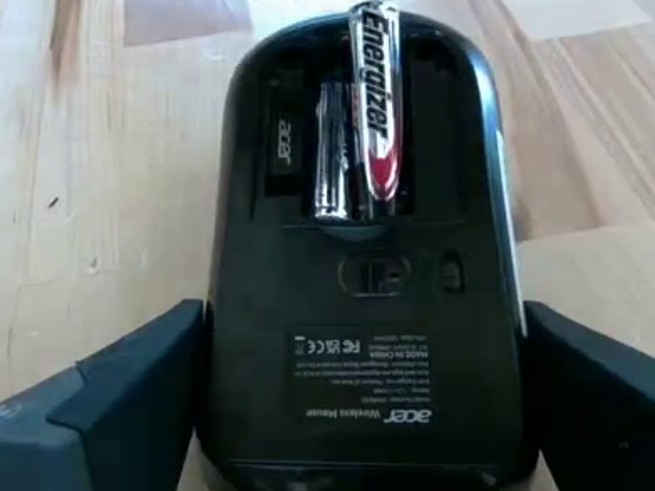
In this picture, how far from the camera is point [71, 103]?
Around 16.5 cm.
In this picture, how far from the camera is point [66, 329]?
Around 12.1 cm.
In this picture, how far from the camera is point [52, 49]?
Around 18.0 cm.
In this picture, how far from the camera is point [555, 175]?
Around 14.4 cm.
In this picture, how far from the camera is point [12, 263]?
Around 13.1 cm.
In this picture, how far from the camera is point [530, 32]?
Around 17.9 cm.
